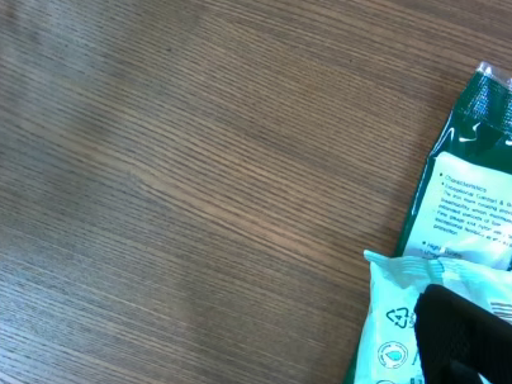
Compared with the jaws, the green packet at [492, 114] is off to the right.
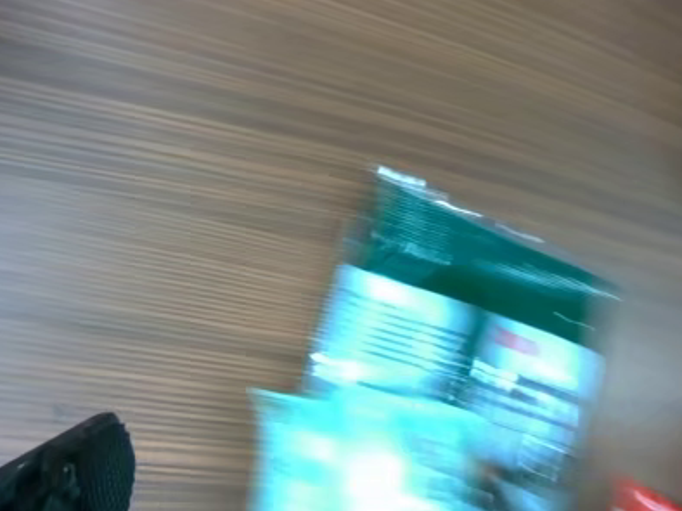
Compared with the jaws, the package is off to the right.
